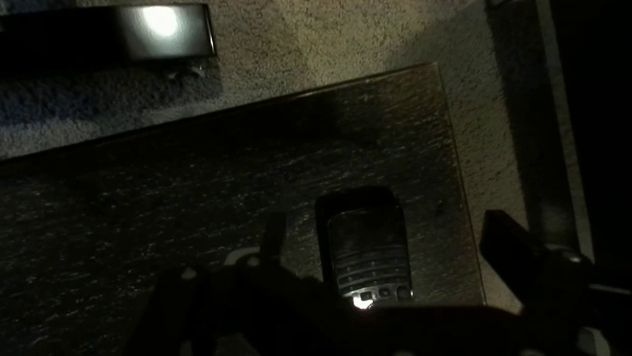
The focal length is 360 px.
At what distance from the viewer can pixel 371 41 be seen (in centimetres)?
63.0

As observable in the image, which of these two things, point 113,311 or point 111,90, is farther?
point 111,90

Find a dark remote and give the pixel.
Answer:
[368,247]

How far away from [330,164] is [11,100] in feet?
1.957

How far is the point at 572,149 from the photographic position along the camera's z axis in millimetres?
565

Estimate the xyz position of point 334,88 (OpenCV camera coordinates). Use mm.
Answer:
(10, -59, 233)

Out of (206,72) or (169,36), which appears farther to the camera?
(206,72)

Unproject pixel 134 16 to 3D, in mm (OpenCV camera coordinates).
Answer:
(-241, -214, 473)

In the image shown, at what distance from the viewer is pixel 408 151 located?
0.246 m

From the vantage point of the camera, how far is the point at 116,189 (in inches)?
8.62

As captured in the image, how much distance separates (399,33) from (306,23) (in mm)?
163

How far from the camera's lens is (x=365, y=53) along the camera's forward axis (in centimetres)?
63.1

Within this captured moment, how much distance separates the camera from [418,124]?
0.245m

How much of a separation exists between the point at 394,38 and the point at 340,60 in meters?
0.103

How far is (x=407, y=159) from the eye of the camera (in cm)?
24.7

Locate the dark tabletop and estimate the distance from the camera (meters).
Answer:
[148, 198], 0.222 meters

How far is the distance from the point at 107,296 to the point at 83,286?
0.015m

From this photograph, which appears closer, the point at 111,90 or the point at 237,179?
the point at 237,179

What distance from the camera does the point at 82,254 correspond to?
220 millimetres
